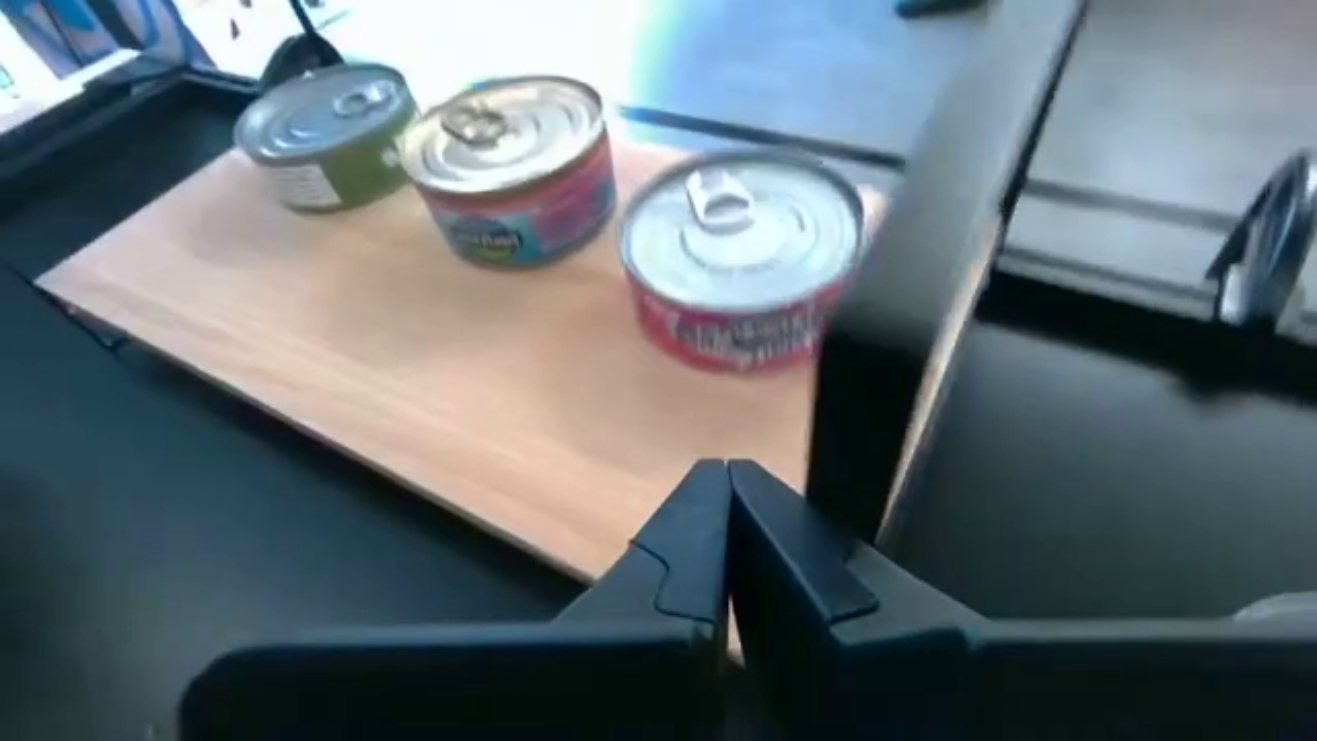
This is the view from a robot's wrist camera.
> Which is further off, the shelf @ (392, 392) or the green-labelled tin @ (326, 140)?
green-labelled tin
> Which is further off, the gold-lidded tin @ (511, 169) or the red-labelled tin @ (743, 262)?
gold-lidded tin
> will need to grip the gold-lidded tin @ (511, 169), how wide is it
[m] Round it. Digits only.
0.08
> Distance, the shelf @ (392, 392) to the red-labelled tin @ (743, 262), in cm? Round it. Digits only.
14
